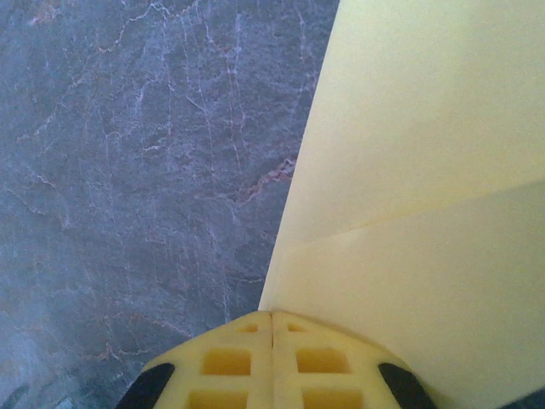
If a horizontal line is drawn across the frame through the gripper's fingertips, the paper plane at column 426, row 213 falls above it.
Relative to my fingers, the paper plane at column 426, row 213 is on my right.
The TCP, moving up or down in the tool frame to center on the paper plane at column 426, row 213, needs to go 0.043 m up.
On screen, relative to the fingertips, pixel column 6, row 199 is higher.
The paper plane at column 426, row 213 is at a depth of 0.064 m.
